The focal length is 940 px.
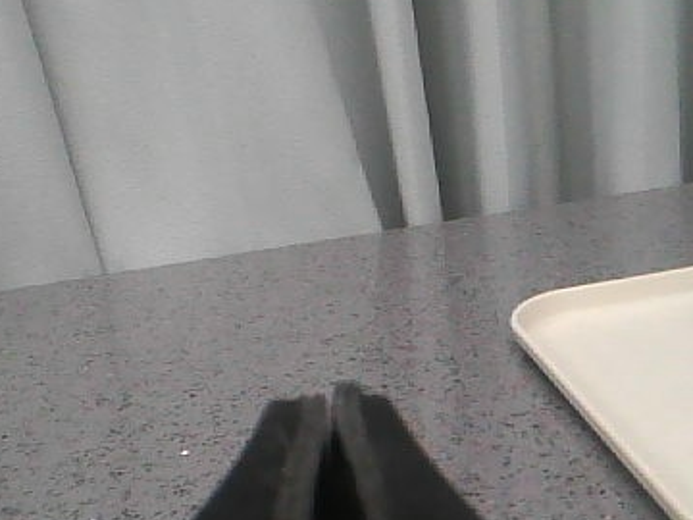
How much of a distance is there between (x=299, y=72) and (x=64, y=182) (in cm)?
16.8

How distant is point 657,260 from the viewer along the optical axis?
514 mm

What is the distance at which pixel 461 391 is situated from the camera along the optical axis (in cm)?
39.3

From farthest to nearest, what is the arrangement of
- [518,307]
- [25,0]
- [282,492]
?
[25,0], [518,307], [282,492]

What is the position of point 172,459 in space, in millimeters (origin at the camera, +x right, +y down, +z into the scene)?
(-68, 77, 368)

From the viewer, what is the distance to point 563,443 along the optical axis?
34.3cm

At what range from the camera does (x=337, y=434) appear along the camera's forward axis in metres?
0.112

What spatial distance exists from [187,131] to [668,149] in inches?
13.17

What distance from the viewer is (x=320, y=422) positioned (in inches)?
4.46

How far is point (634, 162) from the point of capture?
2.182 feet

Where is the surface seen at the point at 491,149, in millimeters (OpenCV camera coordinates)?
(101, -77, 656)

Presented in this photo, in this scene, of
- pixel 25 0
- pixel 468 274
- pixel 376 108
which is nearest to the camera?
pixel 468 274

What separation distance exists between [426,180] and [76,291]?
244 mm

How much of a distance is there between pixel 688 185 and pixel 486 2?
186mm

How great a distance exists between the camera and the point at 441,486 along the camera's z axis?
0.094 meters

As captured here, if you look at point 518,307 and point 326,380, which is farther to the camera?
point 518,307

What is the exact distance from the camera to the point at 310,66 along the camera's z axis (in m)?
0.608

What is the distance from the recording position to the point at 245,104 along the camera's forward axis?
2.003 feet

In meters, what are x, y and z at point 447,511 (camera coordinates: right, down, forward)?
(0.009, 0.023, 0.088)

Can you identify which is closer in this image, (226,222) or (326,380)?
(326,380)

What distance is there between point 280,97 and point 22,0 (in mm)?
171

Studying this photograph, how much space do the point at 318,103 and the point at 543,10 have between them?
0.568 feet

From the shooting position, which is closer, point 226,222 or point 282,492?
point 282,492
